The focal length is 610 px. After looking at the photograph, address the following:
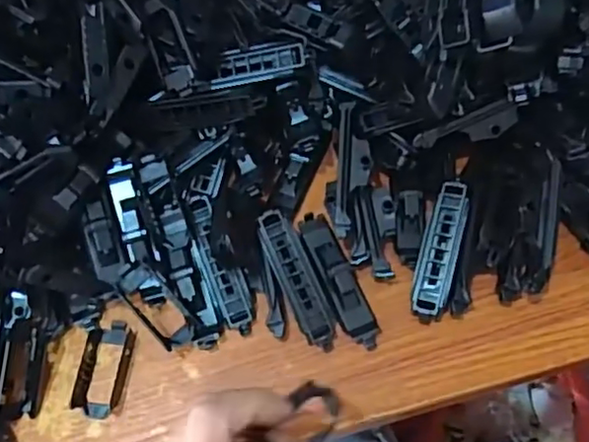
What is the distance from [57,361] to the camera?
0.33 m

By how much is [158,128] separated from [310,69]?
3.72 inches

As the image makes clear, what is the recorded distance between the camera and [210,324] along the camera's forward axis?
329 millimetres

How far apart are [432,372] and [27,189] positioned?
23.1 cm

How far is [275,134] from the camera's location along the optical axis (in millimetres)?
354

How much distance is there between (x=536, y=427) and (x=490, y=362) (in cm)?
54.5

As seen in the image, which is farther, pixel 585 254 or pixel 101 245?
pixel 585 254

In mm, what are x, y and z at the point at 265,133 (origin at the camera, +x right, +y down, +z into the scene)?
(-16, -50, 351)

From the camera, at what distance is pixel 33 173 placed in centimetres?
30.7

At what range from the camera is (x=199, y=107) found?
32.9 centimetres

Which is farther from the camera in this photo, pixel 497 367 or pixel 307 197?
pixel 307 197

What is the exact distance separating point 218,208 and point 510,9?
0.587 feet

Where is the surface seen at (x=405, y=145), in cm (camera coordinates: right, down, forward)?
(6.4, -4.4, 35.7)

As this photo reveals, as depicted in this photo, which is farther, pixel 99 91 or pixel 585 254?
pixel 585 254

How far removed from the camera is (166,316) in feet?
1.13

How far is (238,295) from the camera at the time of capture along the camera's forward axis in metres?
0.34

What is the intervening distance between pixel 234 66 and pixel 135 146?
2.93 inches

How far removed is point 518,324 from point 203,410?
18.9 cm

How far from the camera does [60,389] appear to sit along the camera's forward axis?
32.6 centimetres

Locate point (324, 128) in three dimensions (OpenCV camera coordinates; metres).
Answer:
(0.018, -0.057, 0.379)

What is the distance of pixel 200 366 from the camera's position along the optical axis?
1.085ft
